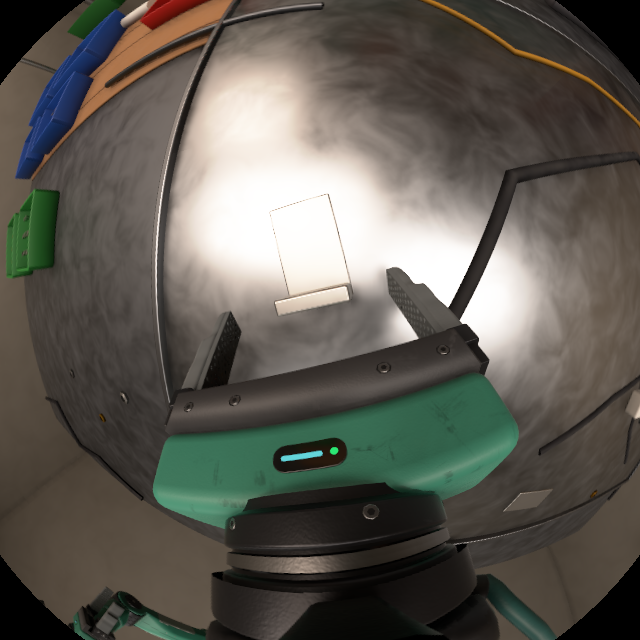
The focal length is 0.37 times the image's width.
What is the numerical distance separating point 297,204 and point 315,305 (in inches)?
3.58

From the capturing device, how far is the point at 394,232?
178 millimetres

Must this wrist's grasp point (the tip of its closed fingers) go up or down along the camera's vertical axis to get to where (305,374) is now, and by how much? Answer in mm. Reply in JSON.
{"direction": "down", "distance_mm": 31}

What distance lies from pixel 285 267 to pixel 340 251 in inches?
1.89

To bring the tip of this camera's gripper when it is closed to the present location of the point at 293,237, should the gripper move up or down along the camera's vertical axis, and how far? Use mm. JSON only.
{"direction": "up", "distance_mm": 56}

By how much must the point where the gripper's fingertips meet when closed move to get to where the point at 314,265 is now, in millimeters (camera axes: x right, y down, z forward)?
(3, -32, 29)

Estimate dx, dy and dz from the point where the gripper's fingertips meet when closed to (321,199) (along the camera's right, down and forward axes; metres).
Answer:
(0.008, -0.086, 0.015)

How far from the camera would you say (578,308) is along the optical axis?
0.491 feet

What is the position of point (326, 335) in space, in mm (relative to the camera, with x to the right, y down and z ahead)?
(6, 13, 207)

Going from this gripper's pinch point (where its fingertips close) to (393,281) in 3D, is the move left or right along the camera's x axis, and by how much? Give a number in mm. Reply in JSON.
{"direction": "right", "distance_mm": 53}

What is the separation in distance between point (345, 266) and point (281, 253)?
2.17 inches

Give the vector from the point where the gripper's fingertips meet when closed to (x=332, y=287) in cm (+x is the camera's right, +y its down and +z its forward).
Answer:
(1.6, -0.9, -0.6)

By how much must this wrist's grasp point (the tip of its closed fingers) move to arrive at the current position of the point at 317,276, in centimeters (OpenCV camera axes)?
(0.5, -2.3, 3.0)

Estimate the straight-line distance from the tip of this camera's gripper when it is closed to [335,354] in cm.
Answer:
6.6

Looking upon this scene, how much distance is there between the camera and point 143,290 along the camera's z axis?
0.262m

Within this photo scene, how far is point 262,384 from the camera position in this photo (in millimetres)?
78

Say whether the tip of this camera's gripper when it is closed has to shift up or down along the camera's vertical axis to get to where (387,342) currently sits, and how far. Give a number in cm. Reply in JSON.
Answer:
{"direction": "down", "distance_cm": 3.2}

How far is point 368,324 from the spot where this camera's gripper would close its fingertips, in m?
0.061

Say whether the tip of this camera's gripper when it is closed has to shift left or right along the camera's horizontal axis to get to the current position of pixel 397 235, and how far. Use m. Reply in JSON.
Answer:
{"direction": "right", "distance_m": 0.070}

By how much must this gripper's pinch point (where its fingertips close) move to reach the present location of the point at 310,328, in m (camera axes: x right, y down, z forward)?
(-0.001, 0.020, 0.044)
